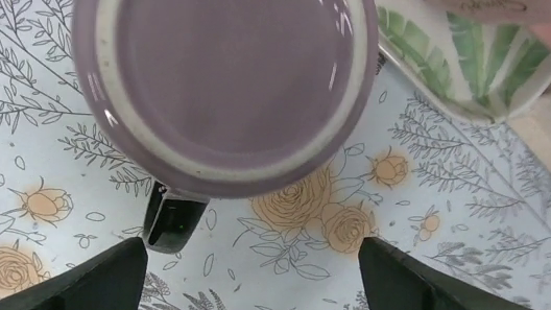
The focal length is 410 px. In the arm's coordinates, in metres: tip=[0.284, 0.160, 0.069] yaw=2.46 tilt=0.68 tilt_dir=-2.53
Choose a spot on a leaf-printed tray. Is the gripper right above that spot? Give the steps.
Leaf-printed tray: pixel (481, 72)
Going straight down, the gripper lands at: (226, 209)
Gap right in the picture ≈ 0.136 m
Gap up in the picture ≈ 0.068 m
Picture right, in the arm's axes = (cos(yaw), sin(yaw)) = (cos(2.46), sin(2.46)) = (-0.777, 0.630)
Picture up, in the arm's axes = (-sin(yaw), cos(yaw)) = (-0.630, -0.777)
Move = gap right × picture right + gap up × picture up = 0.136 × (-0.777, 0.630) + 0.068 × (-0.630, -0.777) = (-0.149, 0.033) m
New position = tip + move = (0.284, 0.160) + (-0.149, 0.033) = (0.135, 0.193) m
Distance to move = √((-0.149)² + 0.033²) = 0.153 m
Lined up (within 0.02 m)? 0.153 ≥ 0.02, so no
